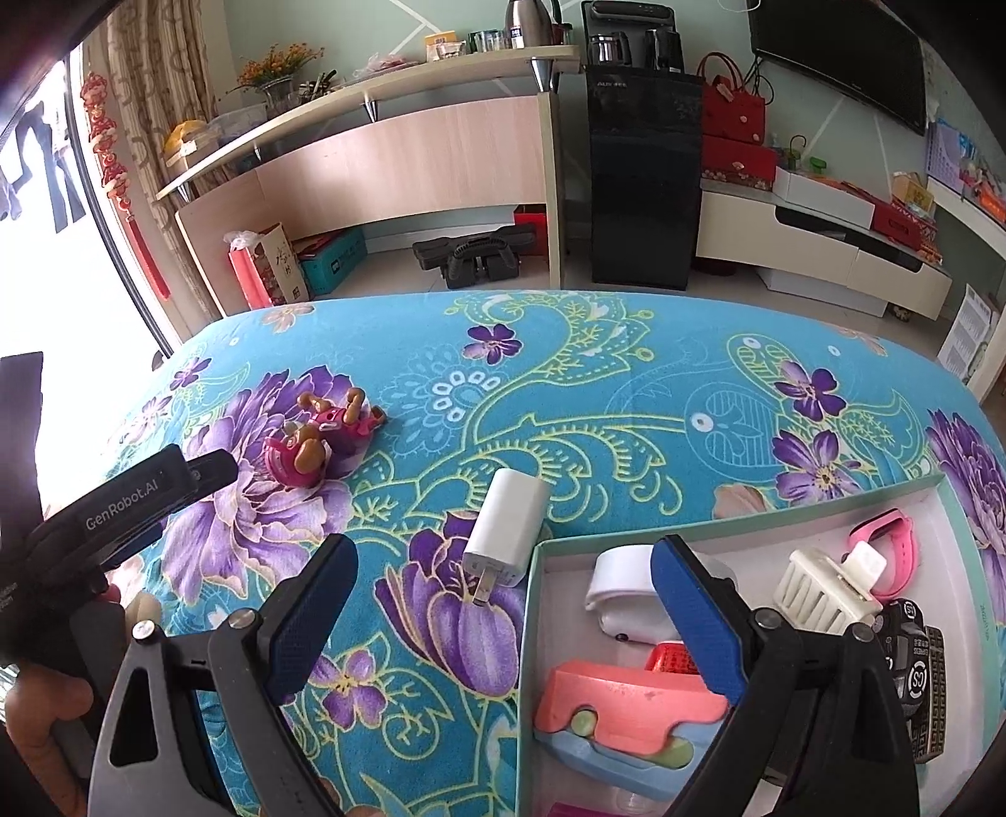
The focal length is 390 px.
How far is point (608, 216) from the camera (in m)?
0.991
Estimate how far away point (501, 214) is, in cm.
134.0
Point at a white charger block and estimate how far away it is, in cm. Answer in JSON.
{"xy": [504, 534], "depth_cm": 15.4}
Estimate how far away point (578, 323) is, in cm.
28.7
